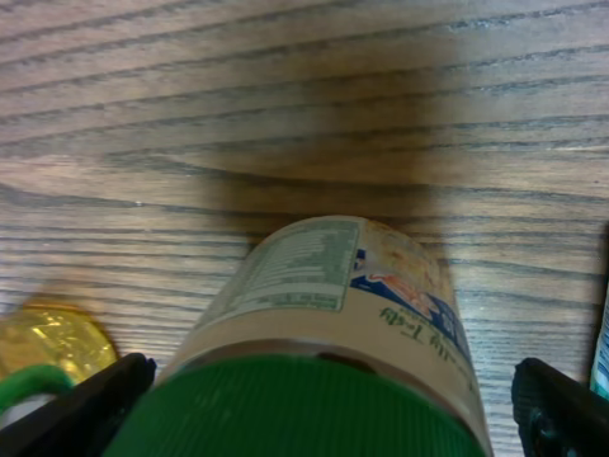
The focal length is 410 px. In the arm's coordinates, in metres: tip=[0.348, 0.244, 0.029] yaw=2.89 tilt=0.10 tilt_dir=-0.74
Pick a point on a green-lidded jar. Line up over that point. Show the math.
Green-lidded jar: at (320, 368)
Spot straight below the gripper: (353, 298)
Offset right in the image ≈ -0.001 m
Offset up in the image ≈ 0.025 m (measured in the arm's xy plane; from this camera angle, the point appears below the landing spot)
Image right, in the arm's axes = (cos(yaw), sin(yaw)) = (cos(2.89), sin(2.89)) = (-0.969, 0.249)
Image up, in the arm's axes = (-sin(yaw), cos(yaw)) = (-0.249, -0.969)
Move = offset right · image right + offset up · image up = -0.001 · (-0.969, 0.249) + 0.025 · (-0.249, -0.969) = (-0.005, -0.024) m
New position = tip + move = (0.348, 0.244) + (-0.005, -0.024) = (0.343, 0.220) m
Length of the move = √((-0.005)² + (-0.024)²) = 0.025 m
Lined up already (within 0.02 m)? 0.025 ≥ 0.02, so no
